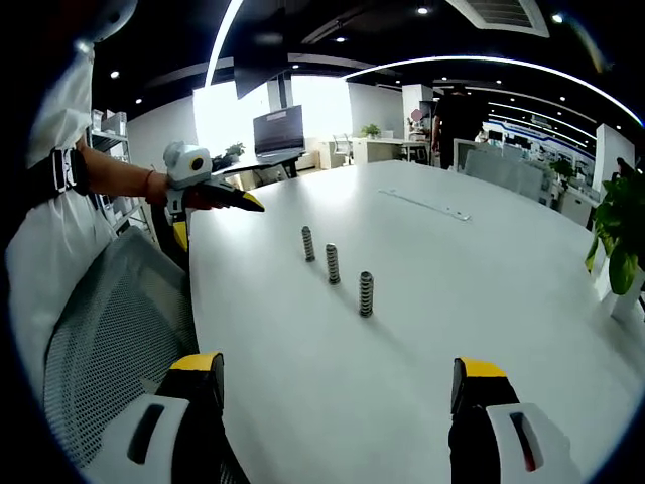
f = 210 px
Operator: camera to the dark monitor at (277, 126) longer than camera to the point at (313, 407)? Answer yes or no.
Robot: yes
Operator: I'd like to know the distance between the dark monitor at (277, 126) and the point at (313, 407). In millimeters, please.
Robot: 1134
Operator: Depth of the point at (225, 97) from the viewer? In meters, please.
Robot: 2.867
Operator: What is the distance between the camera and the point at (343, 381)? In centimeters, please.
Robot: 17.8
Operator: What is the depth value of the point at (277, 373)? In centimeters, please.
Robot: 18.8
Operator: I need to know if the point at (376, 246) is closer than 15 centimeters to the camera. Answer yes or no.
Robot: no
